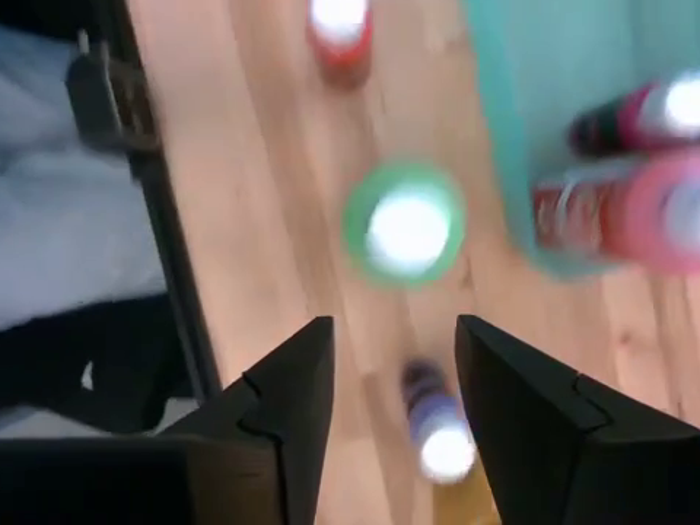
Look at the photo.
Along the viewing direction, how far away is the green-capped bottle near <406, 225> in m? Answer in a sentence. The green-capped bottle near <406, 225> appears at a camera distance of 0.160 m.
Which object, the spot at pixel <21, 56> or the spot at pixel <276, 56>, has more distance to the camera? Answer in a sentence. Between the spot at pixel <21, 56> and the spot at pixel <276, 56>, the greater distance from the camera belongs to the spot at pixel <21, 56>.
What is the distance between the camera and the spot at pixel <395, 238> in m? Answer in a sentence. The camera sees the spot at pixel <395, 238> at a depth of 0.160 m.
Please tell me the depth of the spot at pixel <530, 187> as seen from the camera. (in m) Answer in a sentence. The distance between the lens and the spot at pixel <530, 187> is 0.314 m.
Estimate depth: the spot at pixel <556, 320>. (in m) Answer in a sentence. The camera depth at the spot at pixel <556, 320> is 0.325 m.
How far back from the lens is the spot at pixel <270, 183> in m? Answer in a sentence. The camera depth at the spot at pixel <270, 183> is 0.320 m.
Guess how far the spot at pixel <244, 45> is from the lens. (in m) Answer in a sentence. From the viewpoint of this photo, the spot at pixel <244, 45> is 0.311 m away.
